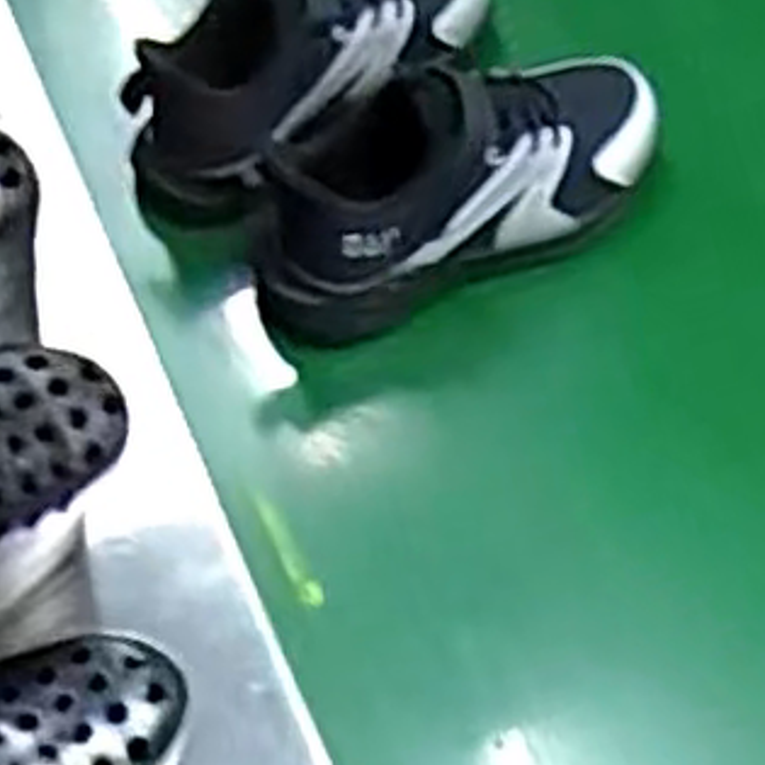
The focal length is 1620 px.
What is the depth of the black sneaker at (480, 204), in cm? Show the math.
Opposite edges: (253, 276), (652, 86)
Actual span across the line of sight ≈ 21.1 cm
Span in the image = √((652 − 253)² + (276 − 86)²) = 442 px
Distance = focal length × actual span ÷ span in the image = 1620 × 21.1 ÷ 442 = 77.3 cm
